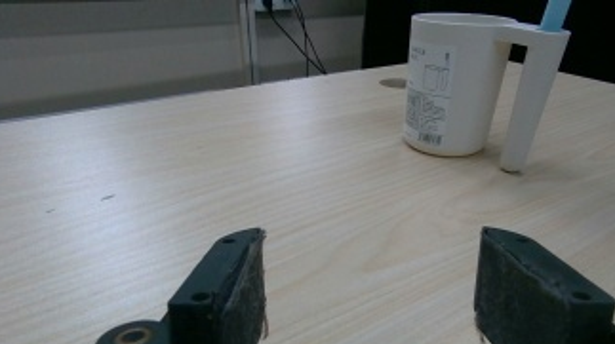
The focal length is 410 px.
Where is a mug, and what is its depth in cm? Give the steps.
Location: (461, 42)
Edge pixels: (407, 72), (545, 103)
Apparent span = √((545 - 407)² + (103 - 72)²) = 141 px
Physical span ≈ 9.9 cm
Depth = focal length × physical span / apparent span = 410 × 9.9 / 141 = 28.8 cm
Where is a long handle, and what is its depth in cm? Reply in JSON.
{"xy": [545, 42], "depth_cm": 25.2}
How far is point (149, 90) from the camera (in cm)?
135.4
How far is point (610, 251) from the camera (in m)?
0.228
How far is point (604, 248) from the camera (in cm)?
23.1
